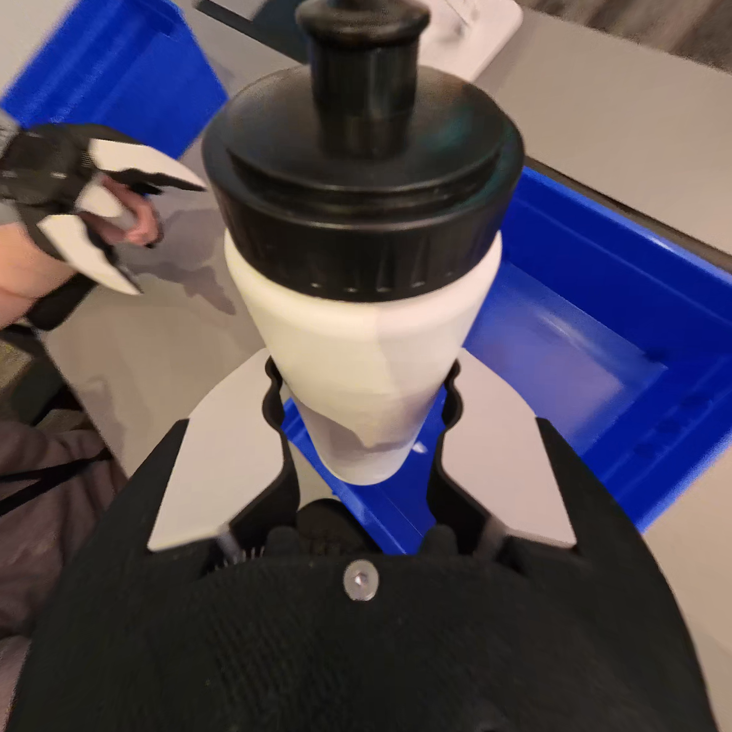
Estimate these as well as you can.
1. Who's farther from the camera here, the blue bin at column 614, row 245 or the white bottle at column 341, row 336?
blue bin
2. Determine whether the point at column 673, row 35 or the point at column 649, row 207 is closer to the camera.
point at column 649, row 207
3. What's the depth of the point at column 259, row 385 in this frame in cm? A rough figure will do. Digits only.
10
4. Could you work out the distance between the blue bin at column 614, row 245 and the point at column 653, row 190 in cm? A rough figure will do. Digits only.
15
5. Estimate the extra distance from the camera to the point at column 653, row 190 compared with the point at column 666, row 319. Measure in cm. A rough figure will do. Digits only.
6
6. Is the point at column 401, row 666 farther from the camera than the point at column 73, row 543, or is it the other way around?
point at column 73, row 543
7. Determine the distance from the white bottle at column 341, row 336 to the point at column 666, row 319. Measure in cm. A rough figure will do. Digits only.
29
